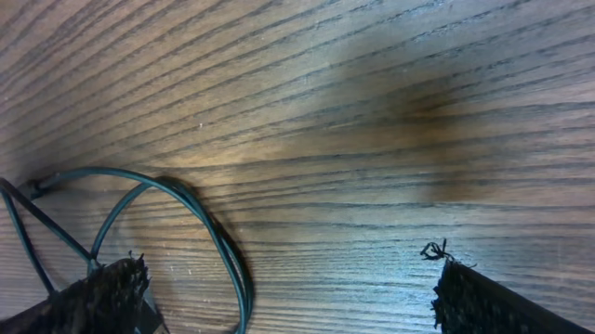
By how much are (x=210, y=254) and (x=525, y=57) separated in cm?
16.3

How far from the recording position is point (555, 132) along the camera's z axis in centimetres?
10.0

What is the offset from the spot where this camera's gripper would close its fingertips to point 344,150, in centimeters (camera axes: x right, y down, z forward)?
(2.1, -4.1, 3.1)

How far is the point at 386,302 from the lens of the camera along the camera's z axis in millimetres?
138

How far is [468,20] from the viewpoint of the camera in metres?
0.100

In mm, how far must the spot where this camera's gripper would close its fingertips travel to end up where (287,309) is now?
76

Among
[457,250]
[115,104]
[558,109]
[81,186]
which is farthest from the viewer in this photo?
[81,186]

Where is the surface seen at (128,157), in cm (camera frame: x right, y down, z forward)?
(-9.1, -0.5, 16.5)

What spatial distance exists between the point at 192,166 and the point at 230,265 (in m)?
0.054

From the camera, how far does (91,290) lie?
0.229 feet

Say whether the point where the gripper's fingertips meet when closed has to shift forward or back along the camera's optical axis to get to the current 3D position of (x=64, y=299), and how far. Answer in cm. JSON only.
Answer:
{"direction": "back", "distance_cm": 3.0}

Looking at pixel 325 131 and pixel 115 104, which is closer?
pixel 325 131

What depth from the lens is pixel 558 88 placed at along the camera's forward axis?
0.318 ft

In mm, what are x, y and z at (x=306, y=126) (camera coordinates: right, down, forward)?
(5, -16, 128)

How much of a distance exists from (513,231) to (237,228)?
0.120 metres

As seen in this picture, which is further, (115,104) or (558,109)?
(115,104)

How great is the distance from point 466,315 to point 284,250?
0.085 meters

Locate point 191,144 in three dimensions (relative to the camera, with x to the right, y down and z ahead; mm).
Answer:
(-51, -11, 149)

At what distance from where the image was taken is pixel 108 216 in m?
0.178

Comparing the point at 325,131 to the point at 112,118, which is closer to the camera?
the point at 325,131

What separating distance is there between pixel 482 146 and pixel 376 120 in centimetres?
3.9

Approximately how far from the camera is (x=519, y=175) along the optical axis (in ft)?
0.352

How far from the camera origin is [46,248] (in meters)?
0.215

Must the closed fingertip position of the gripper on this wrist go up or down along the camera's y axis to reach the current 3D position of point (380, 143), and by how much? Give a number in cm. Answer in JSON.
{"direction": "up", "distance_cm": 4.4}

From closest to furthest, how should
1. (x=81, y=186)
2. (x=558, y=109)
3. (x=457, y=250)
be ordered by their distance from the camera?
(x=558, y=109) < (x=457, y=250) < (x=81, y=186)

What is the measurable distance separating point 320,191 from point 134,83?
10.7 centimetres

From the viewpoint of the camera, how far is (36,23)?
6.32 inches
